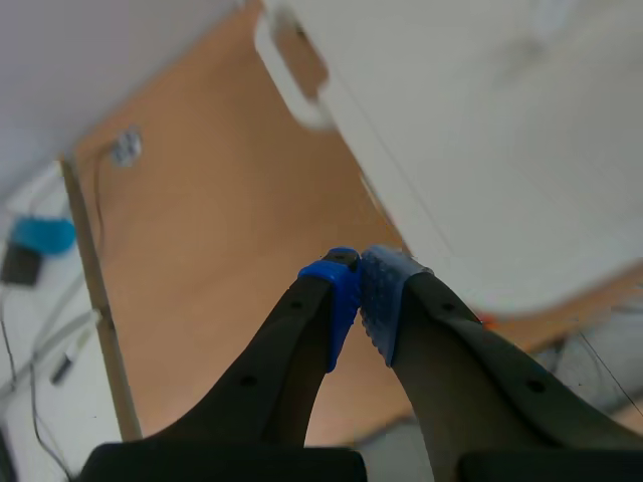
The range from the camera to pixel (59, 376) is 64 cm.
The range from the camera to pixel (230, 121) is 64 cm.
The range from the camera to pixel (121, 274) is 65 cm.
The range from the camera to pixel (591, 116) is 24 cm.
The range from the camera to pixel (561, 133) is 24 cm.
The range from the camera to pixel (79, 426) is 60 cm.
